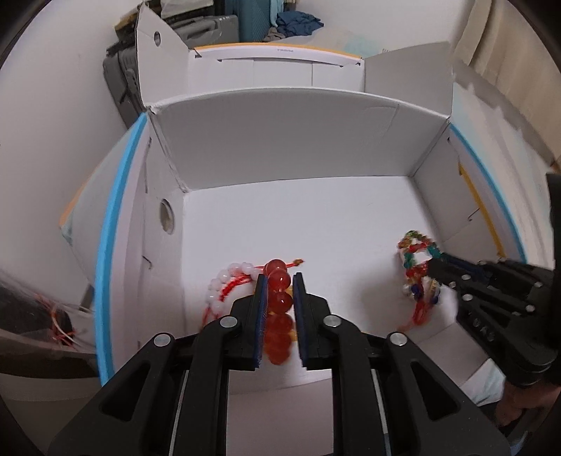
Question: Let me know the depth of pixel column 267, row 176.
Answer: Approximately 242 mm

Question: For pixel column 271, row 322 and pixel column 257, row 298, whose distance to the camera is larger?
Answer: Pixel column 271, row 322

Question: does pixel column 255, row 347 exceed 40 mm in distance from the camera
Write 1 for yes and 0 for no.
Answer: 1

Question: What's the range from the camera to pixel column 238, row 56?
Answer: Approximately 283 mm

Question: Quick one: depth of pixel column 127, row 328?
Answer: Approximately 84 mm

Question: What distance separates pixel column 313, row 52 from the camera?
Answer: Approximately 300 mm

